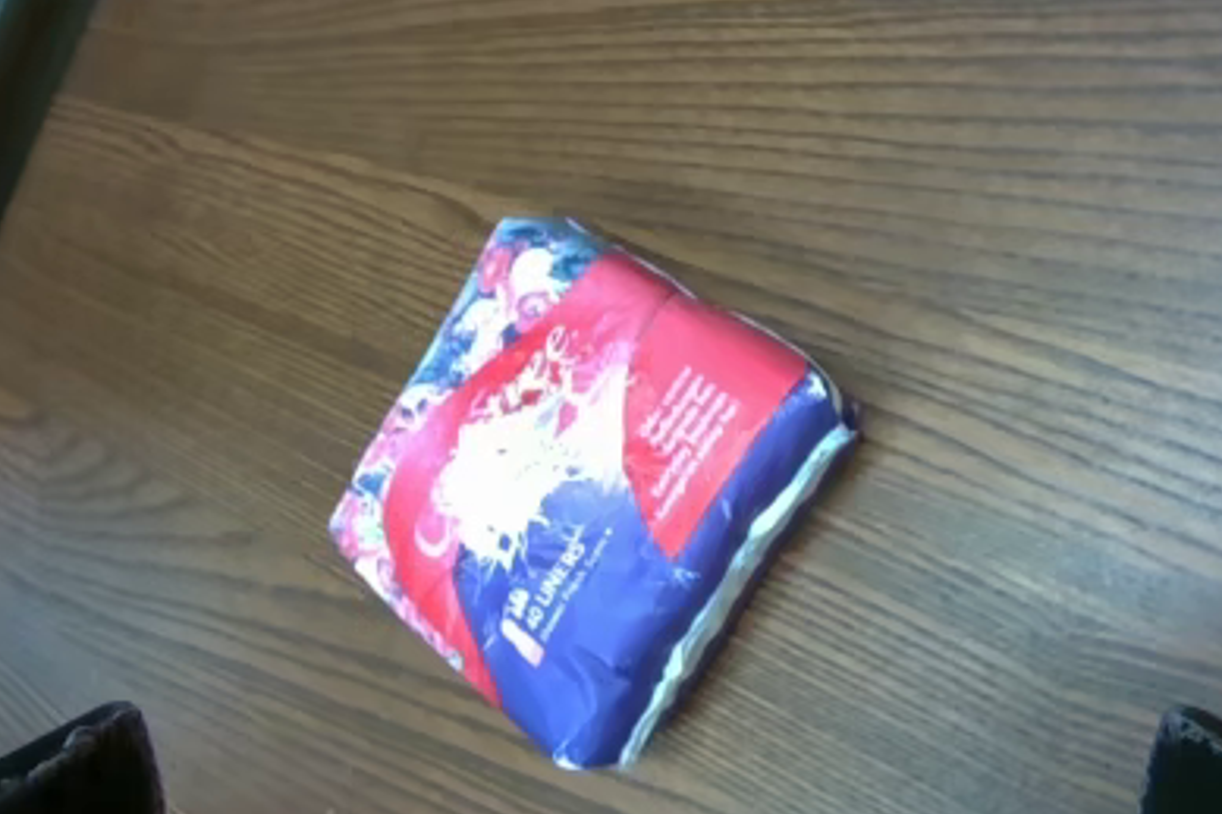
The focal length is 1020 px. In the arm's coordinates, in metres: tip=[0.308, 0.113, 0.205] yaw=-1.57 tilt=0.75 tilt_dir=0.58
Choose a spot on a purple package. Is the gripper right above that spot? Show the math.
Purple package: at (614, 438)
Where the gripper would land: (1002, 639)
Offset right in the picture: about -0.093 m
Offset up in the picture: about 0.055 m
Picture right, in the arm's axes = (cos(yaw), sin(yaw)) = (cos(-1.57), sin(-1.57)) = (0.001, -1.000)
Picture up, in the arm's axes = (-sin(yaw), cos(yaw)) = (1.000, 0.001)
Move = offset right * picture right + offset up * picture up = -0.093 * (0.001, -1.000) + 0.055 * (1.000, 0.001) = (0.055, 0.093) m
Target = tip + move = (0.308, 0.113) + (0.055, 0.093) = (0.363, 0.206) m
Length of the move = sqrt(0.055^2 + 0.093^2) = 0.108 m
Lined up (within 0.02 m)? 0.108 >= 0.02, so no
